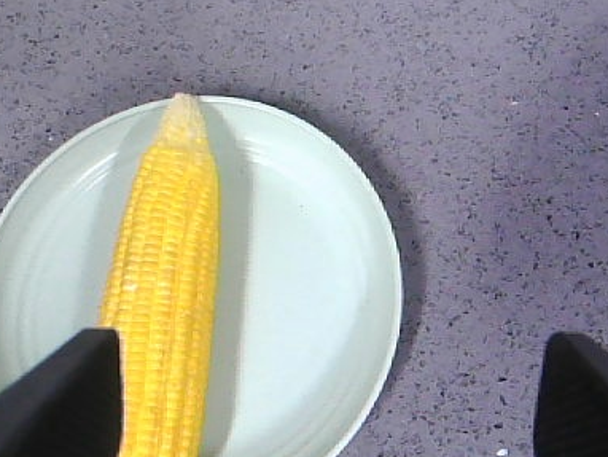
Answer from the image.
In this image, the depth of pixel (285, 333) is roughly 14.3 inches.
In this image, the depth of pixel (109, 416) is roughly 4.5 inches.
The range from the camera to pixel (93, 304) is 15.0 inches.
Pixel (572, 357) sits 4.2 inches from the camera.
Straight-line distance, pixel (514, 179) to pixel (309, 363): 5.3 inches.
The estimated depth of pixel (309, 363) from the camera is 14.0 inches.
